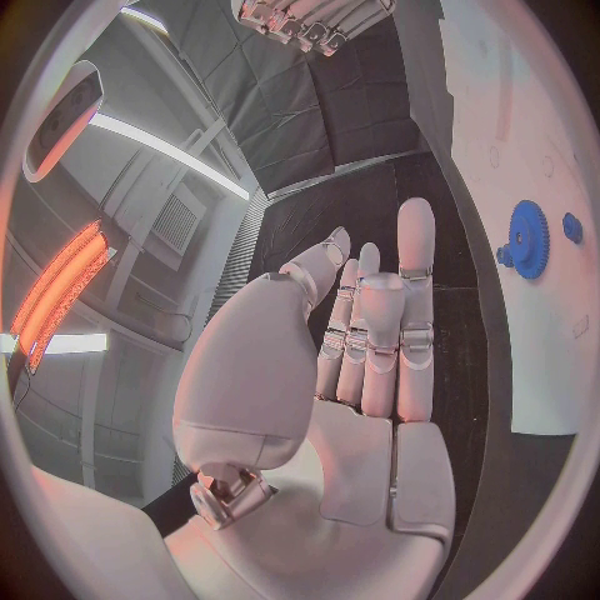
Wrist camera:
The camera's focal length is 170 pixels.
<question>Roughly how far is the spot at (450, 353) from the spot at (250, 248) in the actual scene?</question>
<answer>142.4 centimetres</answer>
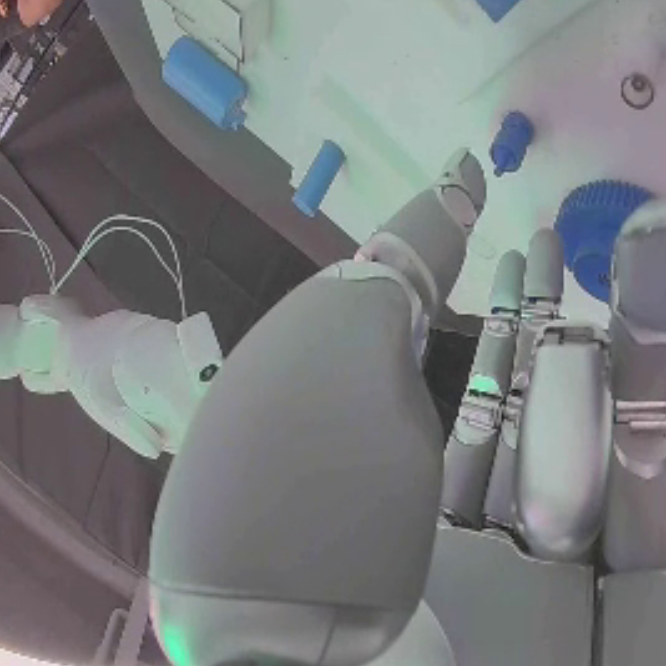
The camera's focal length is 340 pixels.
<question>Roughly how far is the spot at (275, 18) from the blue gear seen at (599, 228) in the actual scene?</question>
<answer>17.8 centimetres</answer>
